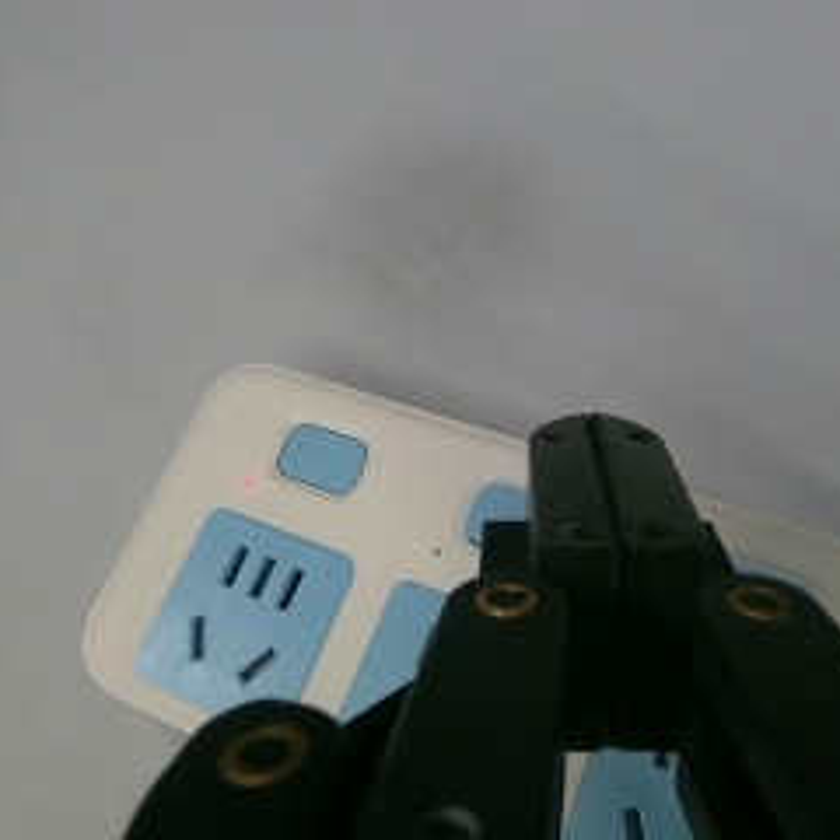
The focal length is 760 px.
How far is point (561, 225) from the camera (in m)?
0.191
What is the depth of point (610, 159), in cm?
19.5
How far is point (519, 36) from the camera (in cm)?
21.7
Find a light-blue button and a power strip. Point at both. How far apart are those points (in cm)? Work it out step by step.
Light-blue button: at (323, 460), depth ~ 14.8 cm
Power strip: at (302, 551), depth ~ 14.2 cm
Difference in the image plane ~ 1.7 cm
Depth difference = 14.8 - 14.2 = 0.6 cm
Straight-line distance = sqrt(difference in the image plane**2 + depth difference**2) = sqrt(1.7**2 + 0.6**2) = 1.8 cm
